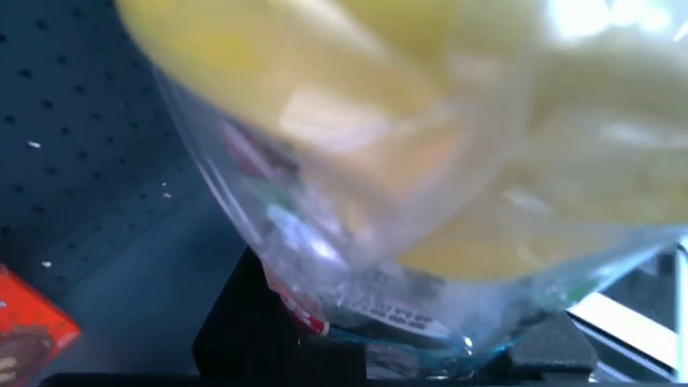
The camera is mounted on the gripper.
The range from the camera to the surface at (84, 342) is 0.298 m.
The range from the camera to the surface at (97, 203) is 0.325 m.
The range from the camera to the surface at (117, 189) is 0.338 m.
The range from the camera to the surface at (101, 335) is 0.302 m.
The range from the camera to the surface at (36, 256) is 0.299 m.
